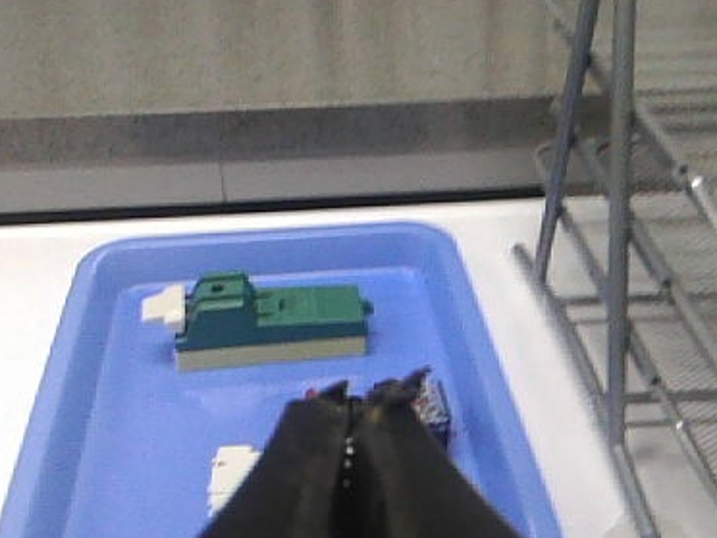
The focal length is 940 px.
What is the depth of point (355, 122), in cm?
72.4
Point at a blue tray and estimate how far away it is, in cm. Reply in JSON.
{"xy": [105, 504], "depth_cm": 49.7}
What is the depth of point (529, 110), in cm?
72.4
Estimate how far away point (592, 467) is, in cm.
51.3
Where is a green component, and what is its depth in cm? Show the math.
Position in the image: (230, 313)
Endpoints: (185, 312), (371, 312)
Size in pixels = 371 - 185 = 186 px
Actual size ≈ 11.6 cm
Distance from the camera = focal length * actual size / size in pixels = 940 * 11.6 / 186 = 58.6 cm
